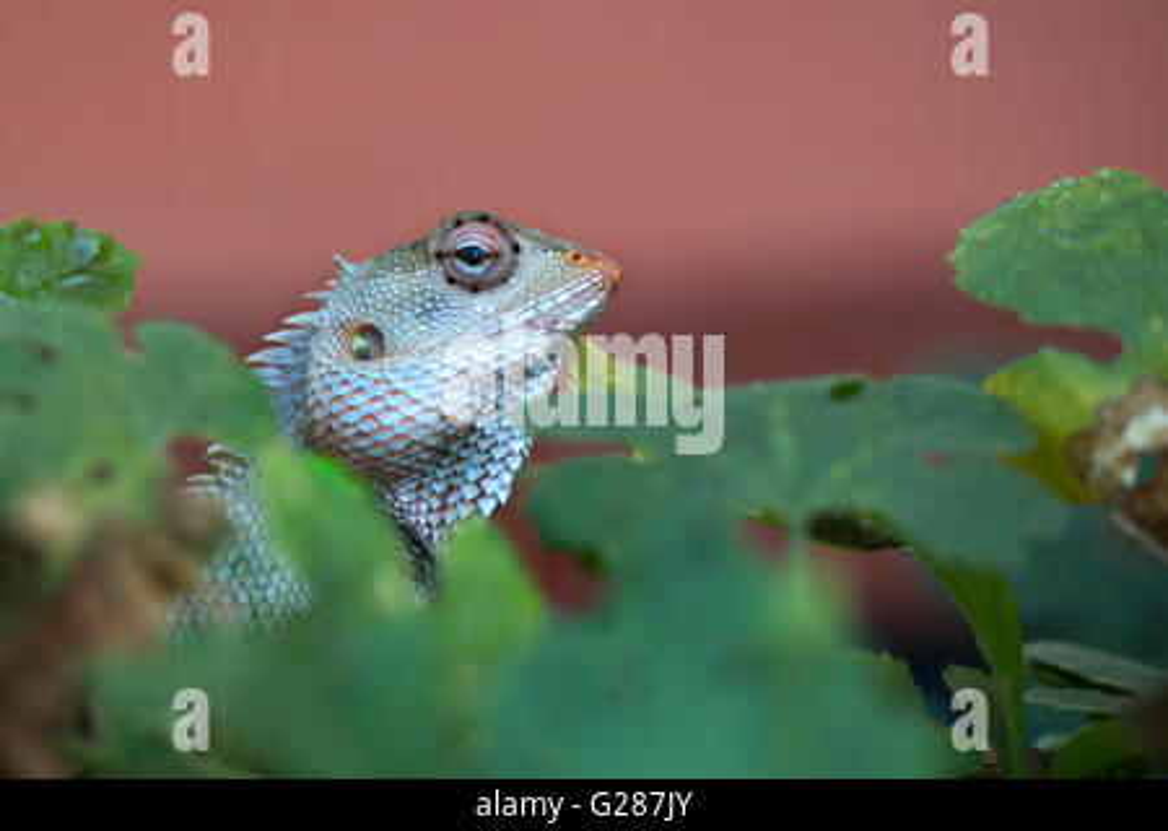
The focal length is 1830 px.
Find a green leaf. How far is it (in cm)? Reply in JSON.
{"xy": [831, 476], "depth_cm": 17.1}
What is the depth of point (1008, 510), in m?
0.172
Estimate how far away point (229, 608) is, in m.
0.243
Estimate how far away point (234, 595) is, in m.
0.245
